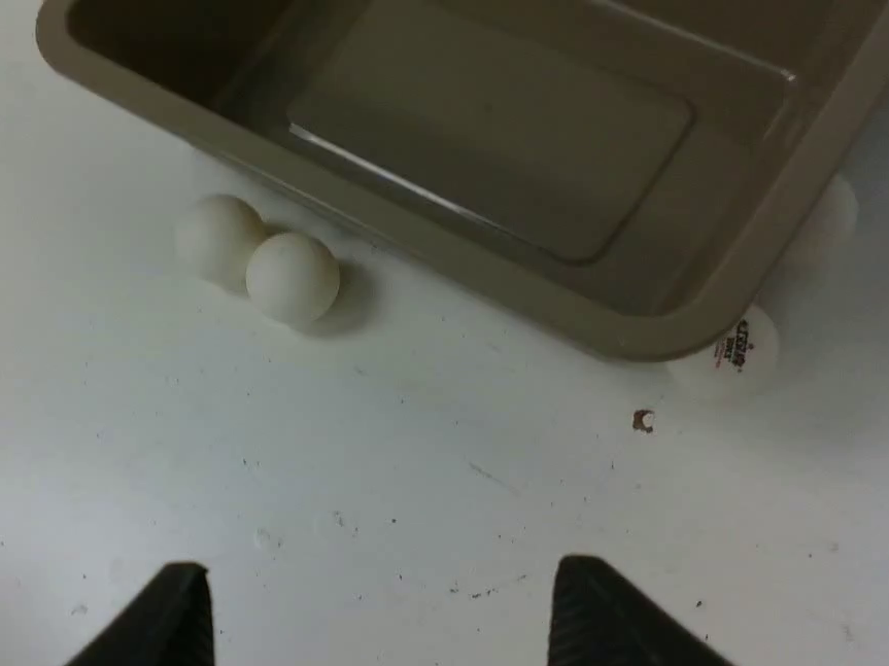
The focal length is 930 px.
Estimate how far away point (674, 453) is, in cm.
36.9
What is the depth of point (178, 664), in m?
0.10
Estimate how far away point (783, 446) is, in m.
0.36
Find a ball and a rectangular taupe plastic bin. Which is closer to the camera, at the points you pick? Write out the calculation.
Ball: at (293, 274), depth ~ 39.1 cm
Rectangular taupe plastic bin: at (586, 145), depth ~ 43.1 cm
Compare the depths: 39.1 < 43.1
Closer to the camera: ball
